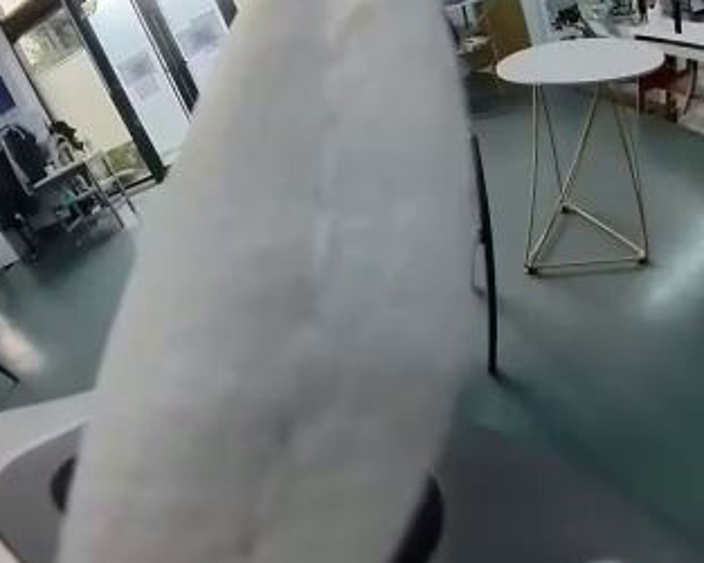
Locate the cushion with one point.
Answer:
(271, 311)

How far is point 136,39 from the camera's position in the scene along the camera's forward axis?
2496 millimetres

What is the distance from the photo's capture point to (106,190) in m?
2.821

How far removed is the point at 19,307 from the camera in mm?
2115

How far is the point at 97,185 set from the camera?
2.597 metres

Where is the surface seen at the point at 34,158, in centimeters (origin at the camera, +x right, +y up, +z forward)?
(-336.5, 122.3, 244.0)

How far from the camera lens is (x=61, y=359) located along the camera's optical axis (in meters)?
1.547

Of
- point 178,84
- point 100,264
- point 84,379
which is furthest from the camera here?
point 178,84

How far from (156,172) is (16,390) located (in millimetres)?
2887

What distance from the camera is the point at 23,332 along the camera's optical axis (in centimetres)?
181.0

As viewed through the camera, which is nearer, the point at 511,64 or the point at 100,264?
the point at 511,64

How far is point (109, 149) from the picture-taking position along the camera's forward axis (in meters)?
3.114

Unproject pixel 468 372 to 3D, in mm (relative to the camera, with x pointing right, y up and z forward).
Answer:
(351, -272, 1071)

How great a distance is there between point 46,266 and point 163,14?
9.997ft

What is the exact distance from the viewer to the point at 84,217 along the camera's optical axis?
2939 mm

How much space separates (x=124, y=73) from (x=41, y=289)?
2.528m

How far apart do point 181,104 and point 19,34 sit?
2.300 meters

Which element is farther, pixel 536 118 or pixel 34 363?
pixel 34 363
